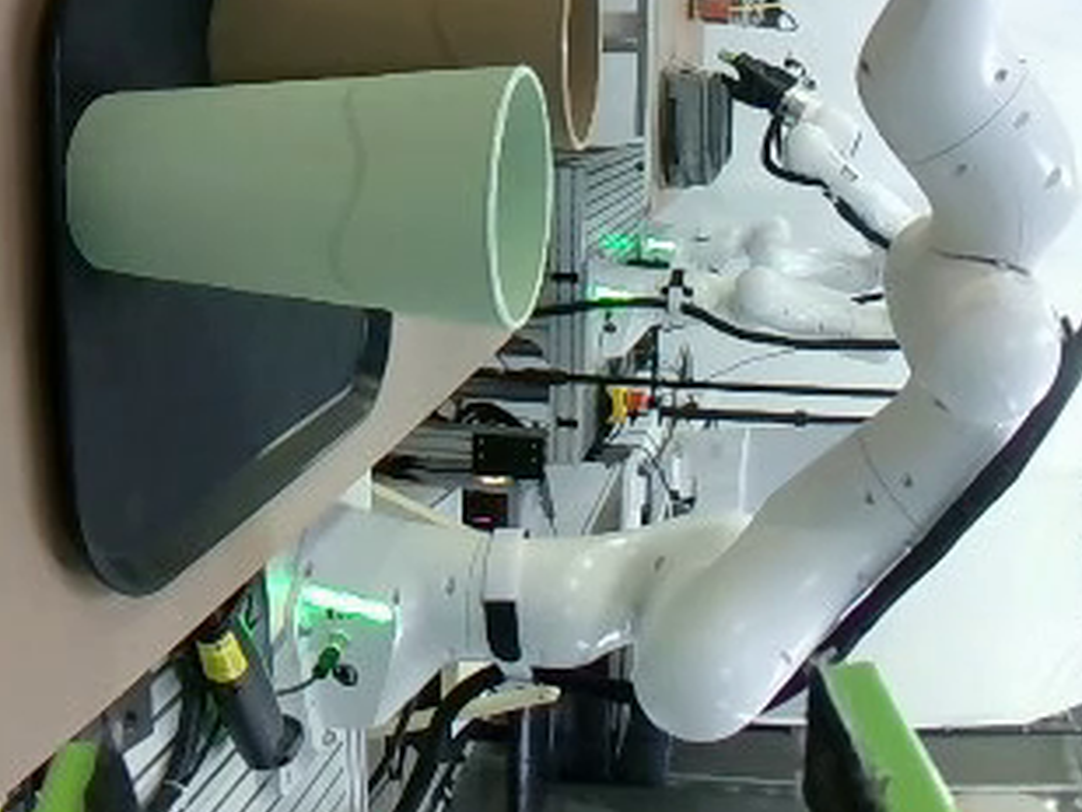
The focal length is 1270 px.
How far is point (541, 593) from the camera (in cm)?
94.9
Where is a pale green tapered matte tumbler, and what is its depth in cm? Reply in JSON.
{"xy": [393, 194], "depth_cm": 37.0}
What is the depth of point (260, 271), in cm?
39.8
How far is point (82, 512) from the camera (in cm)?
42.7
